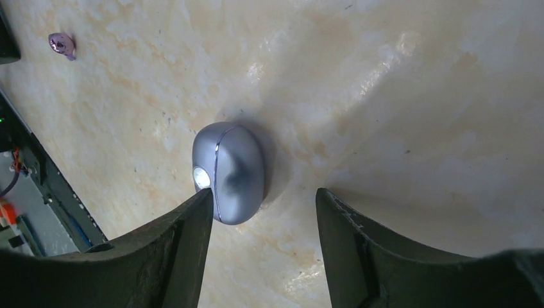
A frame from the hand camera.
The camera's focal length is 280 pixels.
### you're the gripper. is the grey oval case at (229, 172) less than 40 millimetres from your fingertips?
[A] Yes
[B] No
[A]

